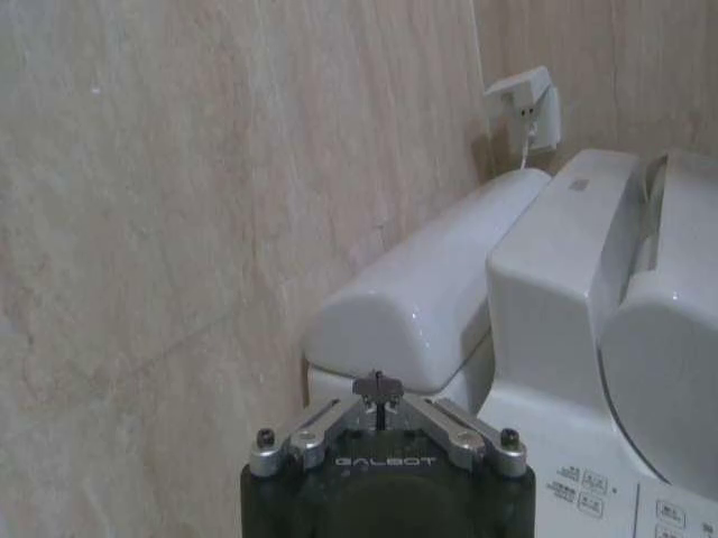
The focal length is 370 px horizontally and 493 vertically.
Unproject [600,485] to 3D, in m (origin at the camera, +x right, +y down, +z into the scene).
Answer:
(0.137, 0.090, 0.203)

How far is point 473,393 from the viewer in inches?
11.96

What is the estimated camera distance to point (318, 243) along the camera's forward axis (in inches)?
15.37

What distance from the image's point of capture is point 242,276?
1.043 feet

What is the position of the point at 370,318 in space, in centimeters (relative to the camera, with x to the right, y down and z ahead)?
(0.8, 2.6, 29.0)

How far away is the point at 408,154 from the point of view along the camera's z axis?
53.9 centimetres

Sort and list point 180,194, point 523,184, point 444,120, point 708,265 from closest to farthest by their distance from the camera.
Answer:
point 708,265 < point 180,194 < point 523,184 < point 444,120

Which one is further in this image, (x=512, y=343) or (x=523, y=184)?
(x=523, y=184)

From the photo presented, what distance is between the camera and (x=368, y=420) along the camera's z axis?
5.94 inches

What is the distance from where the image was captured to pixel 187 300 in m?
0.28

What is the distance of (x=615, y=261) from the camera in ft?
0.91

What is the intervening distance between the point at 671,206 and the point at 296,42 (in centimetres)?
36.8

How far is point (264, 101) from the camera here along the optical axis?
35.3 centimetres

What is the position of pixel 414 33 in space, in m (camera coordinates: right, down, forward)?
(0.088, -0.292, 0.580)

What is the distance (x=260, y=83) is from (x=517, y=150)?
1.937 feet

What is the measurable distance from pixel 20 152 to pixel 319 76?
0.904ft

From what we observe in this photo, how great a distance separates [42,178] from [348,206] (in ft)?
0.91

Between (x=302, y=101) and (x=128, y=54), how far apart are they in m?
0.17

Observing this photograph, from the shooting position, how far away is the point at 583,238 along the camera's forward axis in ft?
0.88

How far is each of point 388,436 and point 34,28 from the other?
28.4cm

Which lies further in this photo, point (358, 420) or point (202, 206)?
point (202, 206)

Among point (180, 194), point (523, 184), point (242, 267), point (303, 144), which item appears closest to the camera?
point (180, 194)

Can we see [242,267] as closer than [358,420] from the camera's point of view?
No
